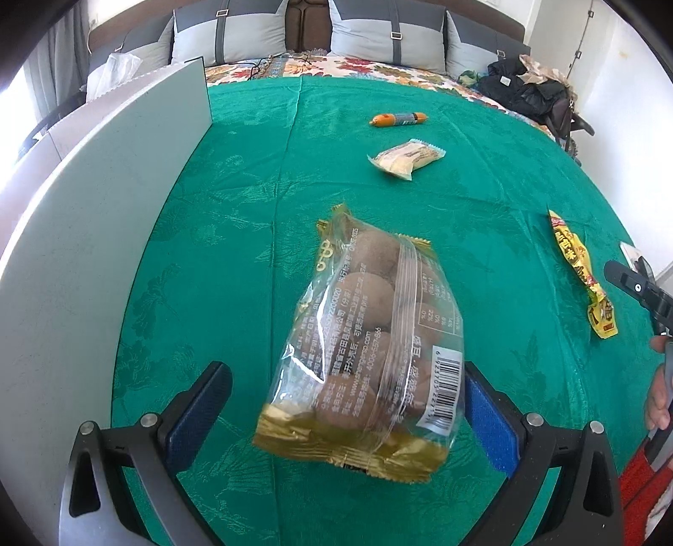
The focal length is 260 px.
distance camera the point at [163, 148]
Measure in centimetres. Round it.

17 centimetres

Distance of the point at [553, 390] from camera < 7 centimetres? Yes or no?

no

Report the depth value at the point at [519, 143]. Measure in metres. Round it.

0.36 metres

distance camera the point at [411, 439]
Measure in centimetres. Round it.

7 centimetres

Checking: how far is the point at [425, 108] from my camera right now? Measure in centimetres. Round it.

35 centimetres

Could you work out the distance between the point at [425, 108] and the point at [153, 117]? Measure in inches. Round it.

15 inches

